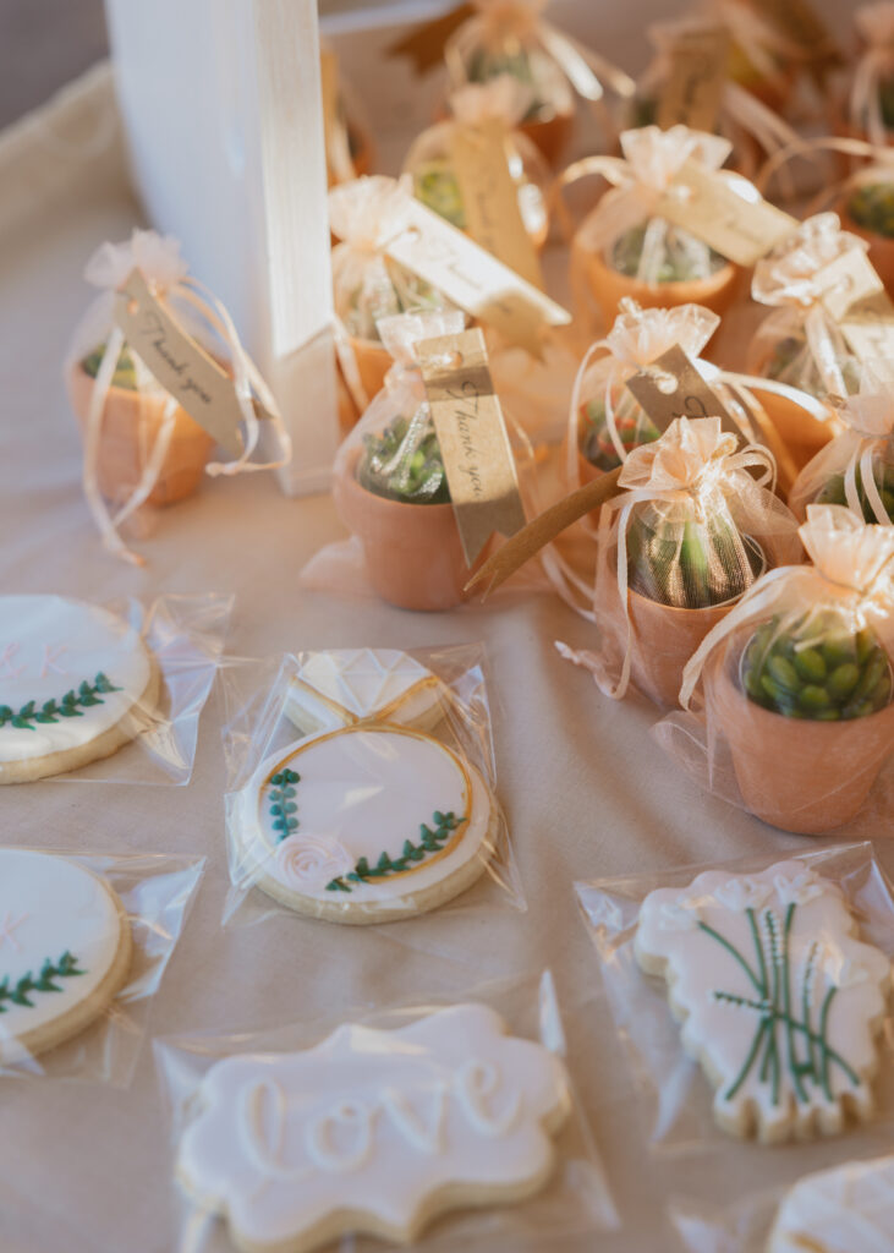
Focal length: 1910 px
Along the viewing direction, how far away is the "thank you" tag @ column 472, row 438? 23.9 inches
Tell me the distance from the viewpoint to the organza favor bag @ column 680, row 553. 22.3 inches
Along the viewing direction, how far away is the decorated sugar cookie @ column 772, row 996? 19.9 inches
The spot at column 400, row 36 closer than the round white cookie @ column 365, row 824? no
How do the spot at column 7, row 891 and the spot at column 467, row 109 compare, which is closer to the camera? the spot at column 7, row 891
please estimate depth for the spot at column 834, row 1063 19.5 inches
